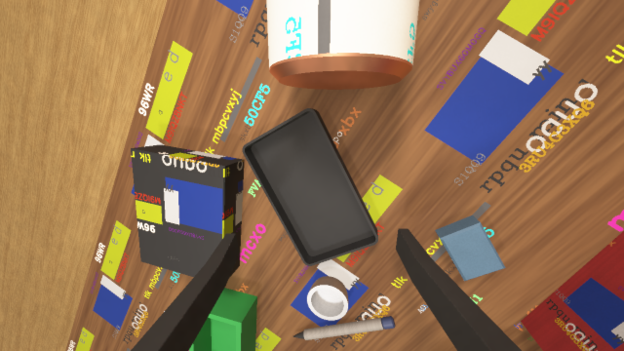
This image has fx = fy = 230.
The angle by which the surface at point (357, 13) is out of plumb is 75°.
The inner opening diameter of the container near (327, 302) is 2.5 centimeters.
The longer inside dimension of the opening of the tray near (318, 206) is 9.5 centimeters.
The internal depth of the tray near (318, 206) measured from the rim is 1.0 centimeters.
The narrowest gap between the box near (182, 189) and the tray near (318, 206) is 0.8 centimeters.
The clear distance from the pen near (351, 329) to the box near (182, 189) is 7.5 centimeters.
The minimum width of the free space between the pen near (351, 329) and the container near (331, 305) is 1.4 centimeters.
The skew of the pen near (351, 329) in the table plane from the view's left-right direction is 23°.
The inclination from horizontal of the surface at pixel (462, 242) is 0°.
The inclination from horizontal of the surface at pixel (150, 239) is 0°.
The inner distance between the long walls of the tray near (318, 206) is 5.4 centimeters.
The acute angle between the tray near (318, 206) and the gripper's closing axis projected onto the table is 64°.
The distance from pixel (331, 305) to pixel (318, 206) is 8.3 centimeters.
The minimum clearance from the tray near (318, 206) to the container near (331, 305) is 1.6 centimeters.
